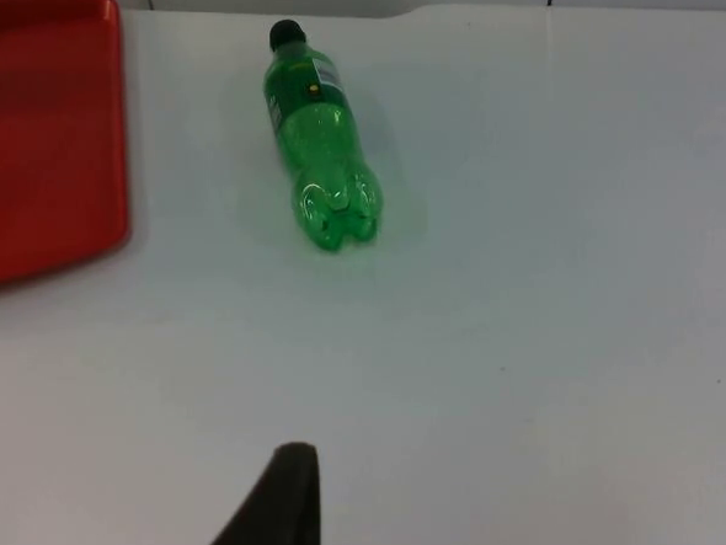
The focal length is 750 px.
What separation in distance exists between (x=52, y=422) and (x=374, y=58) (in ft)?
1.35

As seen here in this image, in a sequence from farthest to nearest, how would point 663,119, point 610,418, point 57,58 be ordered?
point 57,58, point 663,119, point 610,418

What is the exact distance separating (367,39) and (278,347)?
1.143ft

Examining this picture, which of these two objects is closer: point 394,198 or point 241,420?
point 241,420

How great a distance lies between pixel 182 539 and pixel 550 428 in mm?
208

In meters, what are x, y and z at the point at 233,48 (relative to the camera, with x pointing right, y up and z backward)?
(-0.119, 0.205, -0.693)

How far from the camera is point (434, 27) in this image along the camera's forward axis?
702 millimetres

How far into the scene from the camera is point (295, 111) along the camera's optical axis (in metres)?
0.54

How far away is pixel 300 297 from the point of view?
0.49m

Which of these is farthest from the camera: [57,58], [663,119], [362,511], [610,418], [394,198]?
[57,58]

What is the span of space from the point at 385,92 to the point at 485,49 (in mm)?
106

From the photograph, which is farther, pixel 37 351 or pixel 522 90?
pixel 522 90

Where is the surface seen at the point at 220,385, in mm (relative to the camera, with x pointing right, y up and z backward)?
(-86, -68, -450)

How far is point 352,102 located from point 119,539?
390 mm

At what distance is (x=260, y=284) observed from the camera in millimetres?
502

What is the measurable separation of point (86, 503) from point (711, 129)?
514mm

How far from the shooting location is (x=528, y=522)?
38.8 centimetres

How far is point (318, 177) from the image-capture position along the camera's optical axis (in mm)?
497

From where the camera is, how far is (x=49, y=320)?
49.0cm

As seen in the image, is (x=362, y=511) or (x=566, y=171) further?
(x=566, y=171)

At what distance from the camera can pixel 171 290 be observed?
1.647ft

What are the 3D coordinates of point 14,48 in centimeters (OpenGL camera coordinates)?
(-32.5, 20.9, -70.6)

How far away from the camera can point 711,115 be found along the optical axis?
1.978 feet
